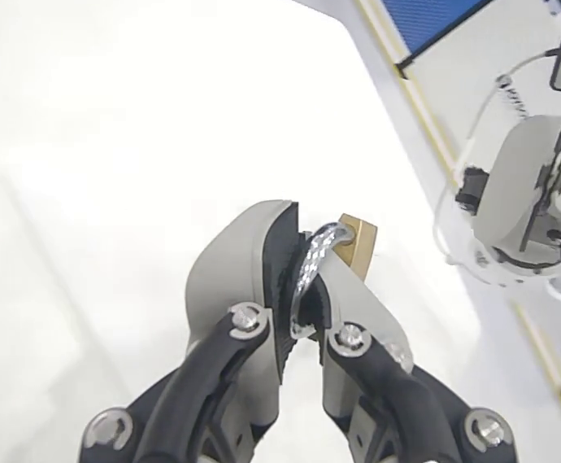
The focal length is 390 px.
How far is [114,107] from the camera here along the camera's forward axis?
28.8 cm

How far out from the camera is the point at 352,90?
59.5 centimetres

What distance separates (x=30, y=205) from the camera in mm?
226

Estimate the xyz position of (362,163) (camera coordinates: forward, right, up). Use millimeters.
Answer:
(528, 112, 93)

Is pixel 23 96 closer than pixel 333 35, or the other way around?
pixel 23 96

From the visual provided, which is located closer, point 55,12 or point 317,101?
point 55,12

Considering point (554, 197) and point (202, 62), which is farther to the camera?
point (202, 62)

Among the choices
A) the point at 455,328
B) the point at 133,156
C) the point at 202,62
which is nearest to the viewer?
the point at 133,156

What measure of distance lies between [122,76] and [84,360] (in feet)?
0.68

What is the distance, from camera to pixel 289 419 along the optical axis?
0.973 feet

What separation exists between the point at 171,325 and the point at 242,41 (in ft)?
1.07

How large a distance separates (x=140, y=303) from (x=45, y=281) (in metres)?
0.05

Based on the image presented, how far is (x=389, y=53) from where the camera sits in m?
2.99

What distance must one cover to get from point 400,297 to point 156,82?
1.174 ft

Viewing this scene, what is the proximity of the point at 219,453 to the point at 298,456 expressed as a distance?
0.822 ft

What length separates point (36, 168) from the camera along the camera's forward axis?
0.772ft

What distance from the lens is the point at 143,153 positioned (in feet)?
0.95

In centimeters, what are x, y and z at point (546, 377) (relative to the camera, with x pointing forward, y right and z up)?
(275.5, 202.7, -111.7)

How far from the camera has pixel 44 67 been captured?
262mm

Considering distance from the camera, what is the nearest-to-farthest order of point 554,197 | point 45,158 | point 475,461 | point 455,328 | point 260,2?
point 475,461 < point 554,197 < point 45,158 < point 260,2 < point 455,328

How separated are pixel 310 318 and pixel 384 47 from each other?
3.32m

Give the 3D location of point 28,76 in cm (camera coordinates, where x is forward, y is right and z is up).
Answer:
(25.2, -16.1, 9.9)

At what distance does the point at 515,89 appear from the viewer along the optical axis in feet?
8.17
